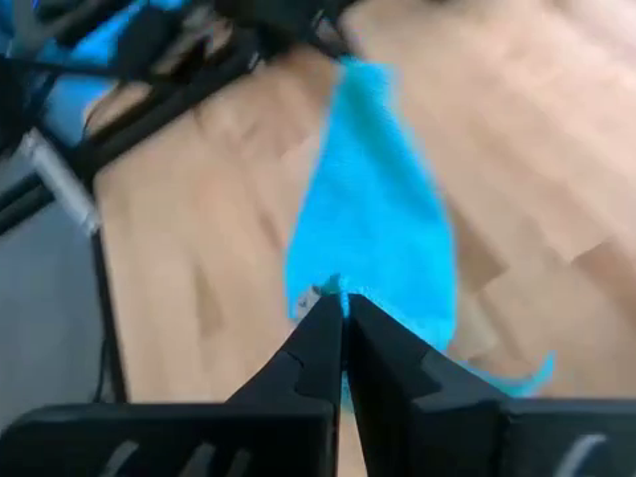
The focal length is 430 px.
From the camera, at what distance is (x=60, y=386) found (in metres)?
1.58

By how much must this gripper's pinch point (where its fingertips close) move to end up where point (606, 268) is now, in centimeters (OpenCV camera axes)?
(23.2, 0.6, 25.2)

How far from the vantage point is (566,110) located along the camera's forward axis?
438mm

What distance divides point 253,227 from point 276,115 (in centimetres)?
17.0

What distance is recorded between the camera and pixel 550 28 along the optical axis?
49.0 cm

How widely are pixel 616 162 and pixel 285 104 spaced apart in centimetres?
38.4

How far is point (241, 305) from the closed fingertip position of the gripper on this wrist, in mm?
370

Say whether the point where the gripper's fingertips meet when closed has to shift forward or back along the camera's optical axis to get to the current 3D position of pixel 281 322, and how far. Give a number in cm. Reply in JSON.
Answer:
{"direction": "forward", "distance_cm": 32.9}

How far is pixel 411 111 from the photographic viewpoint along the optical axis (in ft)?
1.65

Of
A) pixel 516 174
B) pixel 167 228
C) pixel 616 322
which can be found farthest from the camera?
pixel 167 228

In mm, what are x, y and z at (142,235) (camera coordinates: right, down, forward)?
(-234, -4, 565)

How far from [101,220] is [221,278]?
24.5 cm

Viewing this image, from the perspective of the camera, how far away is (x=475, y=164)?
0.45 m

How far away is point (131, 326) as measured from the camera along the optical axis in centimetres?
50.2

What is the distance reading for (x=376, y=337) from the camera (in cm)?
8.0

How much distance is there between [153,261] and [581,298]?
1.516 feet

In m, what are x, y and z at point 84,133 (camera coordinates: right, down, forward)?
(-0.381, -0.171, 0.686)

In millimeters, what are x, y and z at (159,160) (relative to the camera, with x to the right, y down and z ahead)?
(-232, -113, 621)

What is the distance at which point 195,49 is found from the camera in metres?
0.64

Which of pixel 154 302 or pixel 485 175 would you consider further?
pixel 154 302

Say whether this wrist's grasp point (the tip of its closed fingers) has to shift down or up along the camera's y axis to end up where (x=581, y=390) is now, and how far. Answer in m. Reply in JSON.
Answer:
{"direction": "down", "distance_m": 0.097}

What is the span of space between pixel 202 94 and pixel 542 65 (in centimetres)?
45.3

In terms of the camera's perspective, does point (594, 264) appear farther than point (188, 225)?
No

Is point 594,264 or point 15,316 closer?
point 594,264

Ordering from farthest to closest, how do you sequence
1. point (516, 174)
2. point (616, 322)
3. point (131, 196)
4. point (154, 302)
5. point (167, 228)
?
1. point (131, 196)
2. point (167, 228)
3. point (154, 302)
4. point (516, 174)
5. point (616, 322)

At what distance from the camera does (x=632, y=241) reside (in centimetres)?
36.4

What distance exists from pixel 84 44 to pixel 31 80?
367 millimetres
